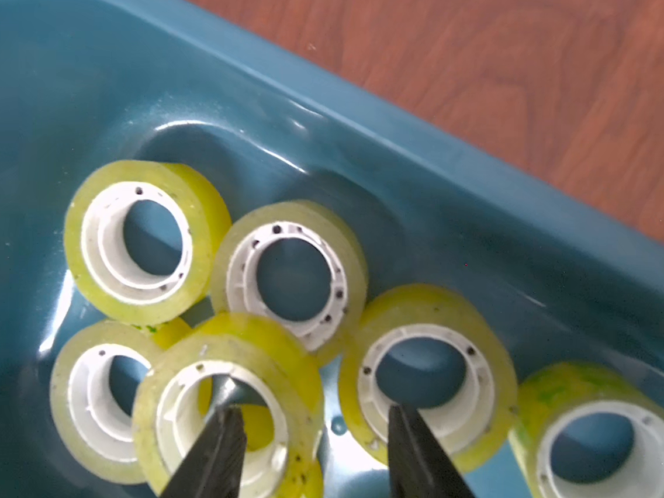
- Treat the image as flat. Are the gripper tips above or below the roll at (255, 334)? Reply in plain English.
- The gripper tips appear below the roll at (255, 334) in the image.
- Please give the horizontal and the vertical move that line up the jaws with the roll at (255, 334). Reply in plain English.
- Jog 0.019 m left and 0.015 m up.
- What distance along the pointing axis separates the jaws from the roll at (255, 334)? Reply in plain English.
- About 0.016 m along the axis.
